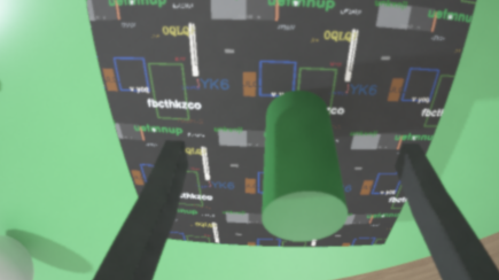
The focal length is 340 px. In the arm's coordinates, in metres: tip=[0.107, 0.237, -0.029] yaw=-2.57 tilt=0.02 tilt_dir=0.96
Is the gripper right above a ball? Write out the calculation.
Ball: at (3, 266)
Where the gripper would land: (291, 96)
Gap right in the picture ~ -0.250 m
Gap up in the picture ~ -0.183 m
Picture right, in the arm's axes = (cos(yaw), sin(yaw)) = (cos(-2.57), sin(-2.57)) = (-0.841, -0.541)
Picture up, in the arm's axes = (-sin(yaw), cos(yaw)) = (0.541, -0.841)
Move = gap right * picture right + gap up * picture up = -0.250 * (-0.841, -0.541) + (-0.183) * (0.541, -0.841) = (0.111, 0.289) m
New position = tip + move = (0.107, 0.237) + (0.111, 0.289) = (0.218, 0.526) m
Distance to move = sqrt(0.111**2 + 0.289**2) = 0.310 m
Lined up (within 0.02 m)? 0.310 >= 0.02, so no
